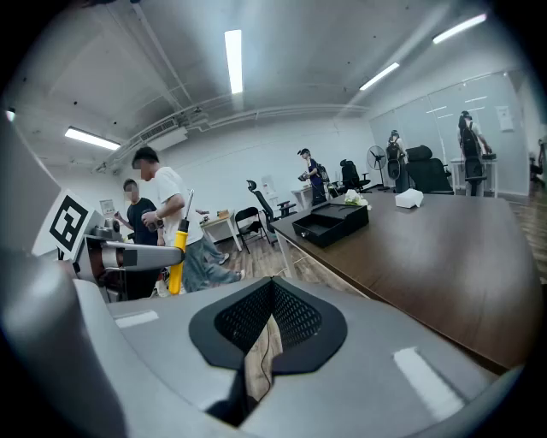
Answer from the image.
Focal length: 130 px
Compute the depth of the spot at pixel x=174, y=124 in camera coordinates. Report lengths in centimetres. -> Approximately 190.2 centimetres.
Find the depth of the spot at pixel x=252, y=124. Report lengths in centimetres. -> Approximately 296.7 centimetres.
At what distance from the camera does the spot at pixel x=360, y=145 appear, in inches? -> Approximately 136.1 inches.
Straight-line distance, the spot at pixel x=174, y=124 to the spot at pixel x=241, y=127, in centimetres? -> Approximately 162.2 centimetres.
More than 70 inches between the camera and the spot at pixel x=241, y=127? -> Yes.
